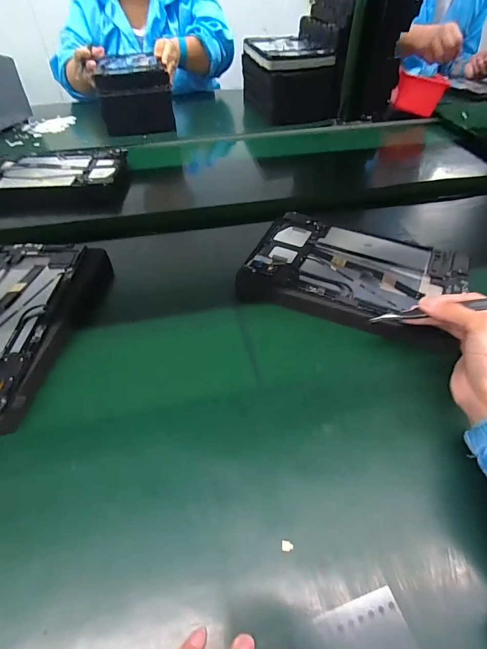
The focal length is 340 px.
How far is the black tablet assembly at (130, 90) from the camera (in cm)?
81.0
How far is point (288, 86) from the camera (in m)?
0.785
